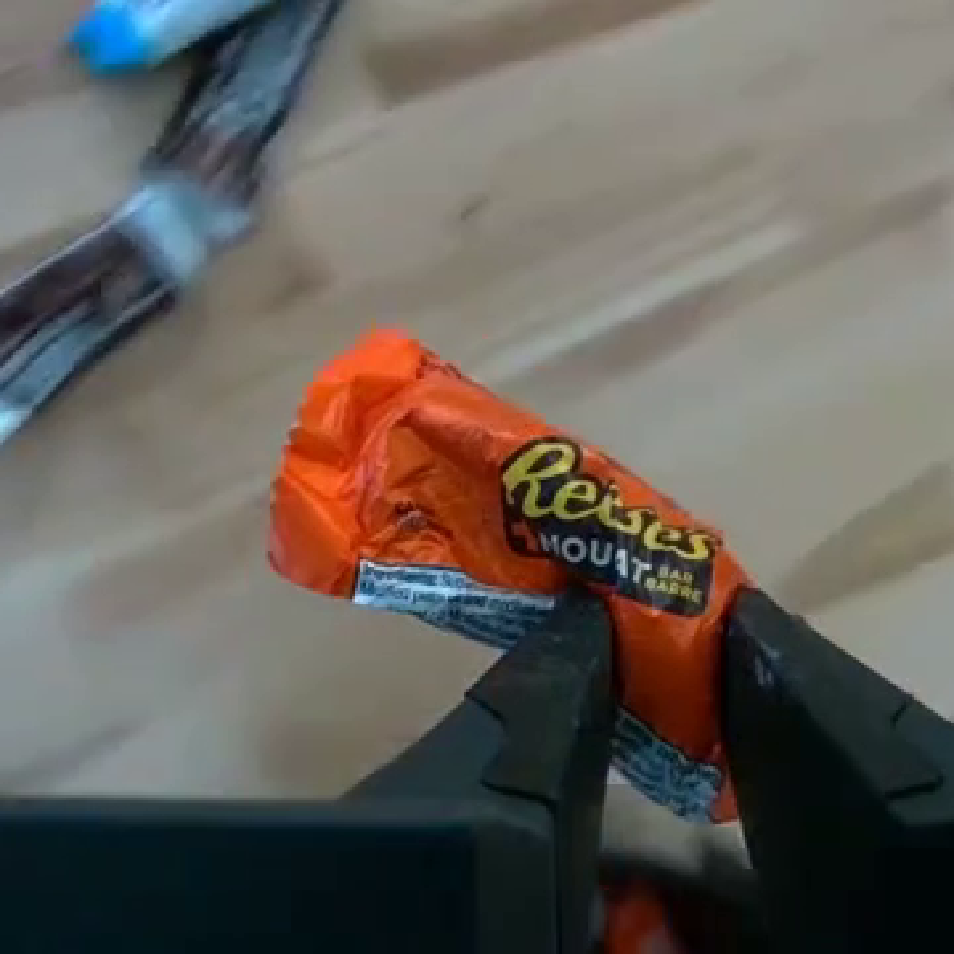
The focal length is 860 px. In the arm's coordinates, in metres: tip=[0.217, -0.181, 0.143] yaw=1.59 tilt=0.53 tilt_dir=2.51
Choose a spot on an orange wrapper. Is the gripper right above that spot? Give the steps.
Orange wrapper: at (642, 695)
Going straight down, the gripper lands at: (455, 580)
Gap right in the image ≈ -0.008 m (as if seen from straight overhead; perspective puts the point's pixel right of the landing spot)
Gap up in the image ≈ -0.006 m
Image right, in the arm's axes = (cos(yaw), sin(yaw)) = (cos(1.59), sin(1.59)) = (-0.019, 1.000)
Image up, in the arm's axes = (-sin(yaw), cos(yaw)) = (-1.000, -0.019)
Move = gap right × image right + gap up × image up = -0.008 × (-0.019, 1.000) + (-0.006) × (-1.000, -0.019) = (0.006, -0.008) m
Target = tip + move = (0.217, -0.181) + (0.006, -0.008) = (0.223, -0.189) m
Length of the move = √(0.006² + (-0.008)²) = 0.010 m
Lined up (within 0.02 m)? 0.010 < 0.02, so yes
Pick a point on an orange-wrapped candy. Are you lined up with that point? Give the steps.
Orange-wrapped candy: at (496, 533)
Going straight down, the gripper lands at: (455, 580)
Gap right in the image ≈ -0.023 m (as if seen from straight overhead; perspective puts the point's pixel right of the landing spot)
Gap up in the image ≈ 0.012 m
Image right, in the arm's axes = (cos(yaw), sin(yaw)) = (cos(1.59), sin(1.59)) = (-0.019, 1.000)
Image up, in the arm's axes = (-sin(yaw), cos(yaw)) = (-1.000, -0.019)
Move = gap right × image right + gap up × image up = -0.023 × (-0.019, 1.000) + 0.012 × (-1.000, -0.019) = (-0.012, -0.023) m
Target = tip + move = (0.217, -0.181) + (-0.012, -0.023) = (0.205, -0.204) m
Length of the move = √((-0.012)² + (-0.023)²) = 0.026 m
Lined up (within 0.02 m)? 0.026 ≥ 0.02, so no
